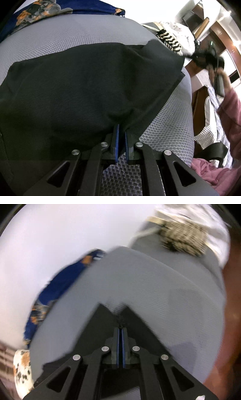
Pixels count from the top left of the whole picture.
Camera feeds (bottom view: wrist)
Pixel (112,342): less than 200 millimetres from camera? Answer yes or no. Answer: yes
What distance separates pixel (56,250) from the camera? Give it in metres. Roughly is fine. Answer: approximately 0.36 metres
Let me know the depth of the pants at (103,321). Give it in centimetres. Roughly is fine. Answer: approximately 24 centimetres
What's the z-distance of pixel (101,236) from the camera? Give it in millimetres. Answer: approximately 426 millimetres
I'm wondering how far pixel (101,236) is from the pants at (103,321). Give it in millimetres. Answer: approximately 484 millimetres
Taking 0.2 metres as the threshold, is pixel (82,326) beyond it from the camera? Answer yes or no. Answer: yes
